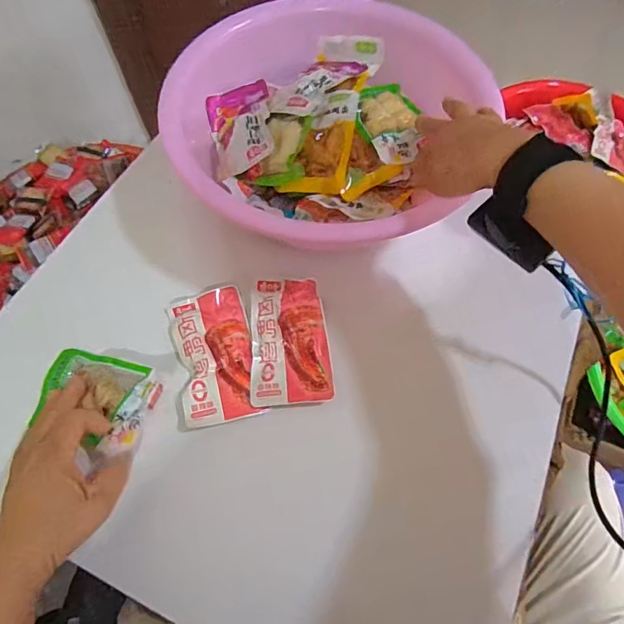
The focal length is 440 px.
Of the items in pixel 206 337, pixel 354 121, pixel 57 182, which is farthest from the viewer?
pixel 57 182

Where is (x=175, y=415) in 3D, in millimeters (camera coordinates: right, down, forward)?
(-124, 95, 401)

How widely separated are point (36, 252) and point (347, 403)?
1.644 ft

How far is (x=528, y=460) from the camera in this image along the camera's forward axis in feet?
1.312

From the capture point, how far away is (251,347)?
438 millimetres

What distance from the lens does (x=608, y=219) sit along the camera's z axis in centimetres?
27.5

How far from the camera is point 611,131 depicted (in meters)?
0.767

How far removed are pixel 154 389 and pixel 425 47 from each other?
19.07 inches

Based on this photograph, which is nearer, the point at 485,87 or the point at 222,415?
the point at 222,415

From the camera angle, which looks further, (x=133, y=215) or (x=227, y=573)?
(x=133, y=215)

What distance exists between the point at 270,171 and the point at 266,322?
0.164 meters

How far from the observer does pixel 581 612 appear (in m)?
0.426

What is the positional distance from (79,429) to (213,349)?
0.133 meters

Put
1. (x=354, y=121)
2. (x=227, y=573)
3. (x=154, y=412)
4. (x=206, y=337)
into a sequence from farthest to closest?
(x=354, y=121)
(x=206, y=337)
(x=154, y=412)
(x=227, y=573)

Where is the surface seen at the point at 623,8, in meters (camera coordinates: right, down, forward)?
(1.092, -1.062, 1.542)

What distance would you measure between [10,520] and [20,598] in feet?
0.172

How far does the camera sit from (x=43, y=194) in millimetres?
676

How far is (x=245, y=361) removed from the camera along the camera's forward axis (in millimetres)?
432

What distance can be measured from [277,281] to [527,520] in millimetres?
318

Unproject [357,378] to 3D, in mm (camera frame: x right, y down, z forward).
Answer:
(44, 64, 423)

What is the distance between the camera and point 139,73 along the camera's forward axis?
87.4 cm

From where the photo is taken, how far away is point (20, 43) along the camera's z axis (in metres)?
0.687

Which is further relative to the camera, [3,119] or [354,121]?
[3,119]
